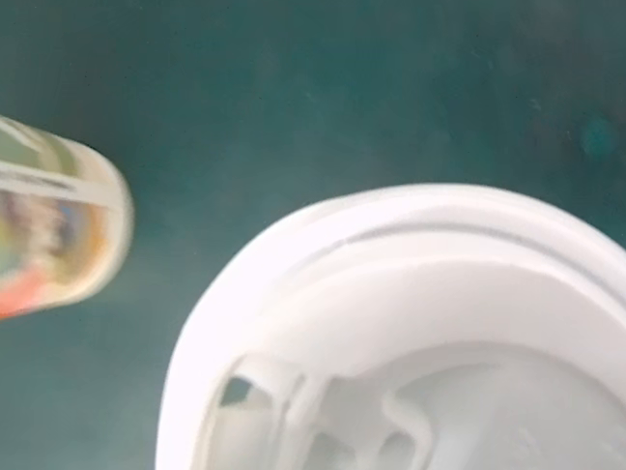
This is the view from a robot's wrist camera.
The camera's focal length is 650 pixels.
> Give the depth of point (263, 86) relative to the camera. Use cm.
It's 27 centimeters away.
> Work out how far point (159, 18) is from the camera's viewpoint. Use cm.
Around 28 centimeters.
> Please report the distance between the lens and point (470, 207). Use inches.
Roughly 4 inches from the viewpoint.
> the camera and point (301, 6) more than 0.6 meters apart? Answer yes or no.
No
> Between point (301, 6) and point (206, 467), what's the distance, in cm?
About 21 centimeters.
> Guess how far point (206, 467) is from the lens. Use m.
It's 0.09 meters away.
